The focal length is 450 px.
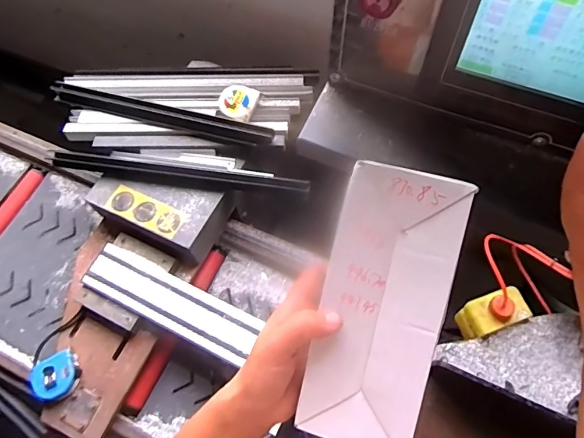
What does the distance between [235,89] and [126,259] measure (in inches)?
13.81

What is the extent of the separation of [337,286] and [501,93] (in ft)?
0.650

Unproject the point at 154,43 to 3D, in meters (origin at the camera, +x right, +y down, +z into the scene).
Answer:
(-0.369, -0.470, 1.213)

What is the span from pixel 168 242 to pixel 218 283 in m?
0.134

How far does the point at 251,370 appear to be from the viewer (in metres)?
0.361

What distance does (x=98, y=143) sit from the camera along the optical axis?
842 mm

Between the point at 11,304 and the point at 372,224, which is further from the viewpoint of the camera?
the point at 11,304

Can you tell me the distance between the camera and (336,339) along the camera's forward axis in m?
0.363

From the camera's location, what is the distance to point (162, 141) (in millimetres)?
840

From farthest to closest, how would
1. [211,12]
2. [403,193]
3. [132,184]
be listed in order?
1. [211,12]
2. [132,184]
3. [403,193]

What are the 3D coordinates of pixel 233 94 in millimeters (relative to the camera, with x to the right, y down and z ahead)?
(-104, -223, 805)

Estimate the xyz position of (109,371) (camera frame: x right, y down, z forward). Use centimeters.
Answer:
(-29.7, 24.8, 75.6)

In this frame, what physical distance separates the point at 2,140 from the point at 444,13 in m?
1.036

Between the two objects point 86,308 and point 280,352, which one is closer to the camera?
point 280,352

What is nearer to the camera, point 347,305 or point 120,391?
point 347,305

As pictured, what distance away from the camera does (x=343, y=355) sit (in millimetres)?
363

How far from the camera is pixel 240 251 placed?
2.827 feet

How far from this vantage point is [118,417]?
0.751 meters

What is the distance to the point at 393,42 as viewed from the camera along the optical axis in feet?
1.157

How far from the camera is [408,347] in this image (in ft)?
1.140

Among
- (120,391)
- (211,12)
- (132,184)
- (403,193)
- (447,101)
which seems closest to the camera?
(403,193)

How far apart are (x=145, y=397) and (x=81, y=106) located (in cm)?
55.0

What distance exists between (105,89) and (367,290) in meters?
0.755
